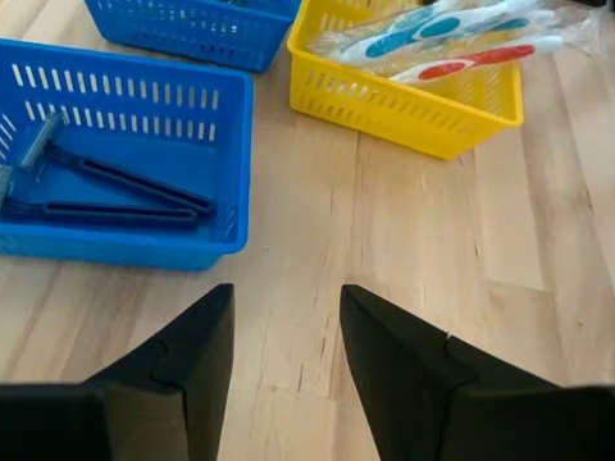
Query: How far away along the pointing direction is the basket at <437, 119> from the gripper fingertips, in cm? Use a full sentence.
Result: Along the tool axis, the basket at <437, 119> sits beyond the tool tip by 18.2cm.
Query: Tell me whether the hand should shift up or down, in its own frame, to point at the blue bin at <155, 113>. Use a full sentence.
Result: In the gripper frame, pointing straight at the blue bin at <155, 113> requires the gripper to move up.
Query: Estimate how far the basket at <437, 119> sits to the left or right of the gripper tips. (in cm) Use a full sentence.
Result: The lateral move that lines the hand up with the basket at <437, 119> is 11.0cm right.
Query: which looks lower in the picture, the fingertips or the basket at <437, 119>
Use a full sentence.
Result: In the picture, the fingertips appear lower than the basket at <437, 119>.
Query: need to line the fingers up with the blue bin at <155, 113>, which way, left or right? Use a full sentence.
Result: Aligning the TCP with the blue bin at <155, 113> requires a shift to the left.
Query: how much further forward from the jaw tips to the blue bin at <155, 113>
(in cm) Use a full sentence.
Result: The gripper's remaining advance to be level with the blue bin at <155, 113> is 16.6cm.
